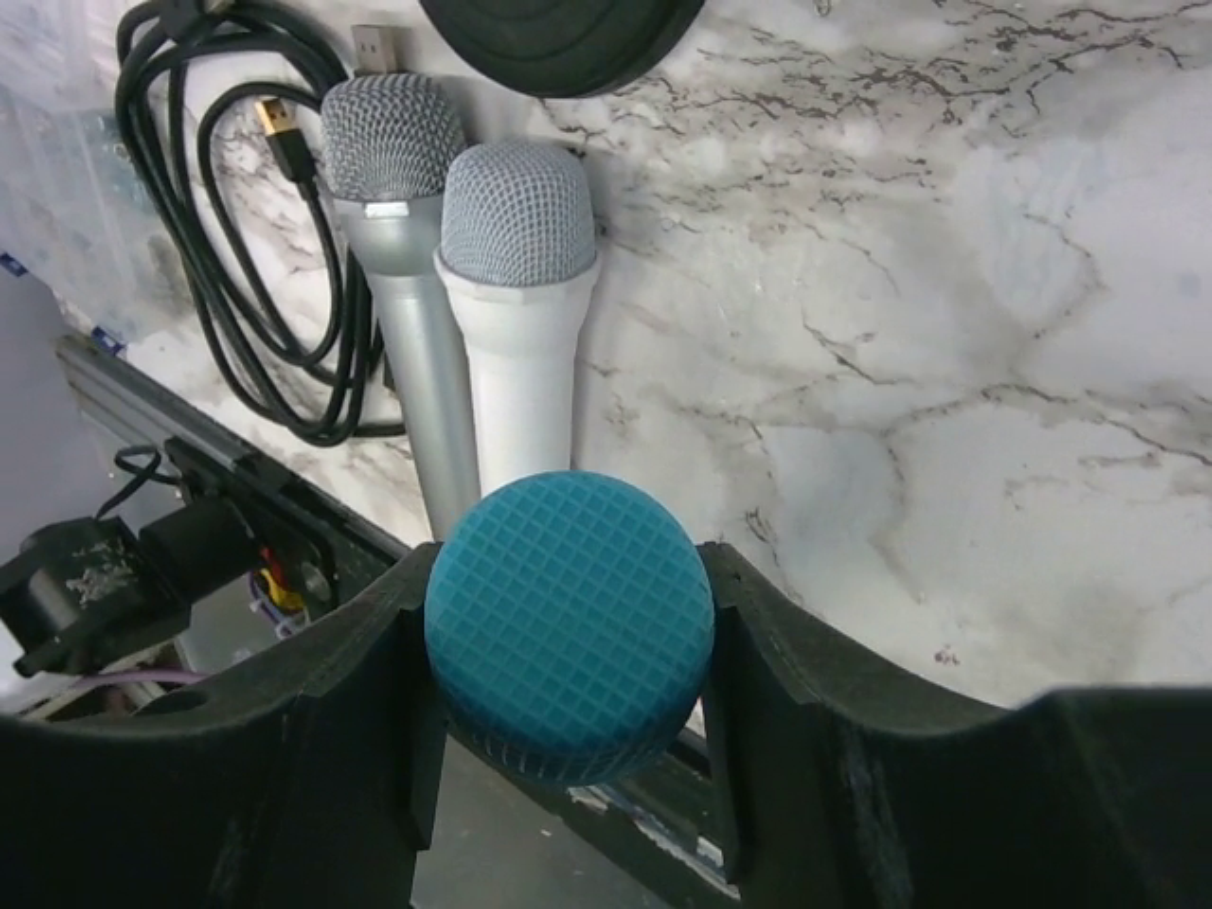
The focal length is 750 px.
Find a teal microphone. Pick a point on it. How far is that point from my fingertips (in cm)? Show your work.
Where the fingertips would meet: pixel (580, 557), depth ≈ 14.9 cm
Teal microphone: pixel (570, 614), depth ≈ 9.1 cm
Forward = object depth - fingertip depth = 9.1 - 14.9 = -5.8 cm
Right of the fingertips ≈ 0.1 cm
Down from the fingertips ≈ -0.1 cm
Total distance = √(forward² + right² + down²) = √((-5.8)² + 0.1² + (-0.1)²) = 5.8 cm
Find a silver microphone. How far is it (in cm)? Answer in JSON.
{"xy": [392, 131], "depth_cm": 21.6}
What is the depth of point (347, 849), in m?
0.076
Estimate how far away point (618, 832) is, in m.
0.406
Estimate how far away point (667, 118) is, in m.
0.204
